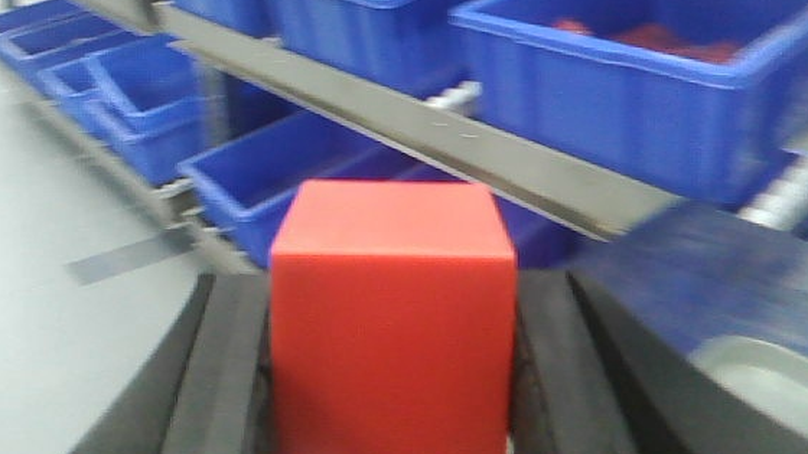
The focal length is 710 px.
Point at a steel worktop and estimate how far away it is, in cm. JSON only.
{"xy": [707, 254], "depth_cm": 65.3}
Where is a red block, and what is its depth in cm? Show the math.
Pixel: (393, 326)
Endpoints: (270, 323), (514, 329)
Size in pixels = sqrt((514 - 270)^2 + (329 - 323)^2) = 244 px
Real size: about 3.5 cm
Depth = focal length * real size / size in pixels = 710 * 3.5 / 244 = 10.2 cm
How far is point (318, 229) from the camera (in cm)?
10.5
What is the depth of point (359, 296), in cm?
10.0
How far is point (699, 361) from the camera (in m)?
0.476
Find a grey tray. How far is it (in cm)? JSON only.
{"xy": [779, 375], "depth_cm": 46.2}
